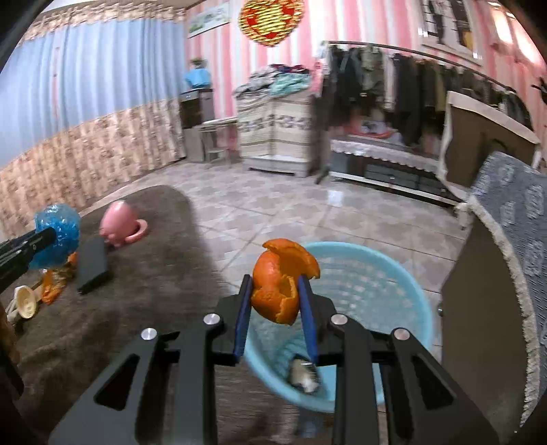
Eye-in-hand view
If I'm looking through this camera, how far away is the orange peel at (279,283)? roughly 0.11 m
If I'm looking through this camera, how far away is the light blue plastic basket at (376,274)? roughly 0.31 m
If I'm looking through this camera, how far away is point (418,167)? roughly 1.46 m
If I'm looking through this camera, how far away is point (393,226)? roughly 1.25 m
